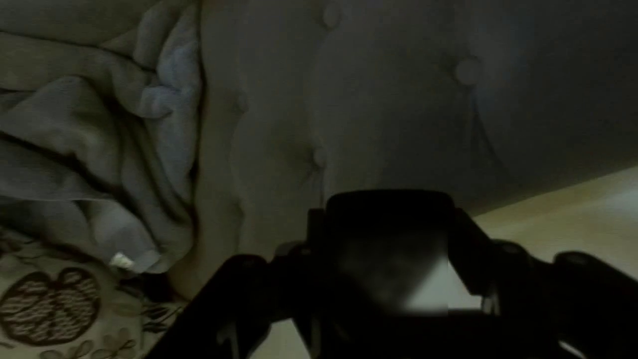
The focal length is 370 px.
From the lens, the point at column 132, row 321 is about 57 centimetres away.
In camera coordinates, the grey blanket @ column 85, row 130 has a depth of 46 centimetres.
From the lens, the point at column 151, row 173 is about 51 centimetres away.
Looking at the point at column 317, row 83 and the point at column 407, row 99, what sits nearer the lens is the point at column 407, row 99.
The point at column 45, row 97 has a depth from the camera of 43 centimetres.
